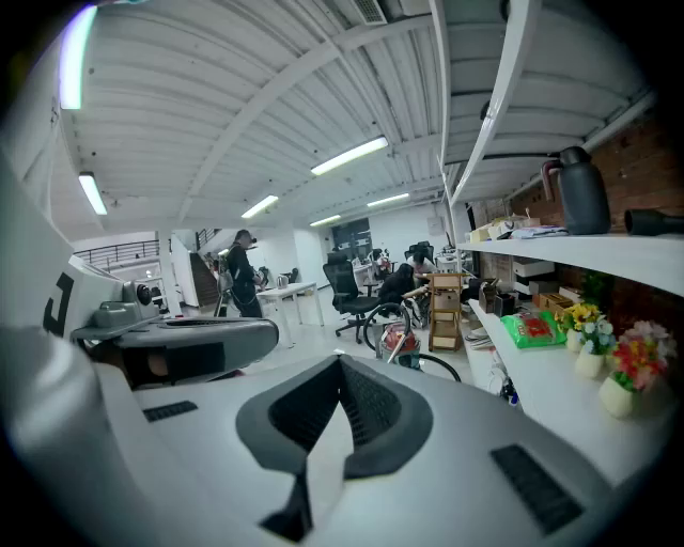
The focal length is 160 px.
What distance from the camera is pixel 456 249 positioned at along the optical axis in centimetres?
140.8

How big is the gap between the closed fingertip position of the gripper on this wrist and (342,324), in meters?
2.51

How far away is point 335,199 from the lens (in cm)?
445.5

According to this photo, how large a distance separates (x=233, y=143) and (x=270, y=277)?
171.80 inches

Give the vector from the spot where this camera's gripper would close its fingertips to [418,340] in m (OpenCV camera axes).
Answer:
(0.604, 0.426, 1.018)

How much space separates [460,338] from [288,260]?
4.88 meters

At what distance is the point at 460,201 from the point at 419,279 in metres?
1.67

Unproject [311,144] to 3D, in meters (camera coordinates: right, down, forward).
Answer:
(-0.434, -2.000, 2.006)

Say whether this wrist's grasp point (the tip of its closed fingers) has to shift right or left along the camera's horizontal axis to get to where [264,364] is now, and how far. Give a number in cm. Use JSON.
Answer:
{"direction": "left", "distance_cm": 88.3}

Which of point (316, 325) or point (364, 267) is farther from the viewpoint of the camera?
point (364, 267)

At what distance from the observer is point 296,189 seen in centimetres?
337.5

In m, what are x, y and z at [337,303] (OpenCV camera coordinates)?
(-0.042, 0.336, 2.053)

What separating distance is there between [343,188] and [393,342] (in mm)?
3889

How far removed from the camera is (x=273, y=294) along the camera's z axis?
195.5 centimetres

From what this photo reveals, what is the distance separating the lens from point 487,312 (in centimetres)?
74.3

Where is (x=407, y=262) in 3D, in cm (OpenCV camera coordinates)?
(111.8, -25.8, 256.6)

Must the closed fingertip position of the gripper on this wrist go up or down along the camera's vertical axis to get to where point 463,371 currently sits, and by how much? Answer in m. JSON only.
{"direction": "down", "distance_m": 0.716}

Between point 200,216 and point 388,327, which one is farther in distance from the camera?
point 200,216

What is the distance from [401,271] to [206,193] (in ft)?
12.65

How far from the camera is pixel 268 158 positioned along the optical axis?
2100mm

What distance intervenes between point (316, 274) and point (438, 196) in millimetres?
4742

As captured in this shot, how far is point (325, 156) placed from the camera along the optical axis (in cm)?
237.0

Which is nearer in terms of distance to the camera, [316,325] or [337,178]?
[316,325]

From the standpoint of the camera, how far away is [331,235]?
5.41 m

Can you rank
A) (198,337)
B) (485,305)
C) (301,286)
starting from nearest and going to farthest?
(198,337) → (485,305) → (301,286)

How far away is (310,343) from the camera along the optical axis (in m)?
2.07

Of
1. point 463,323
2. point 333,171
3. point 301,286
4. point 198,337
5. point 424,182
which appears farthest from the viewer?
point 424,182
